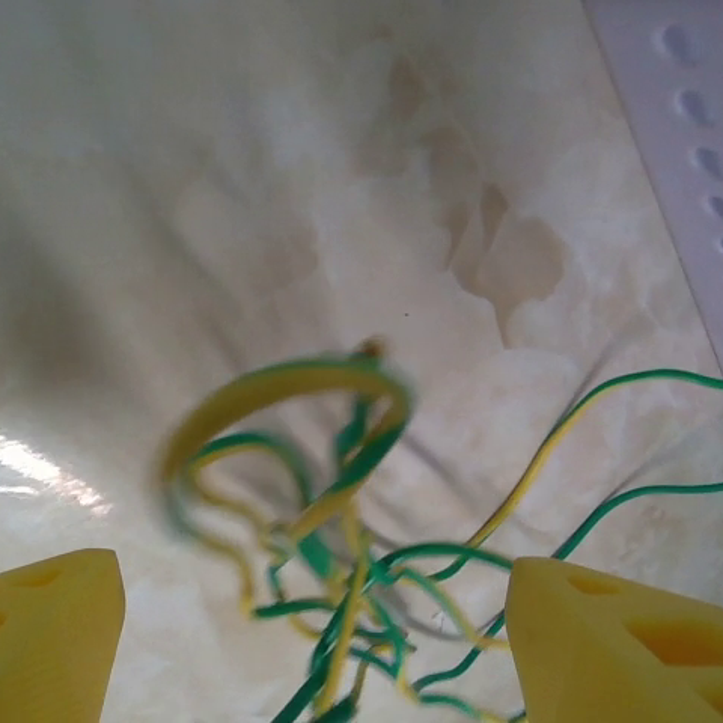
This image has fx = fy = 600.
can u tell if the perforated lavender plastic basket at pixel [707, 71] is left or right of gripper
right
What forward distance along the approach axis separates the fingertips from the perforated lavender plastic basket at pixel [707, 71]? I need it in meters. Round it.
0.05
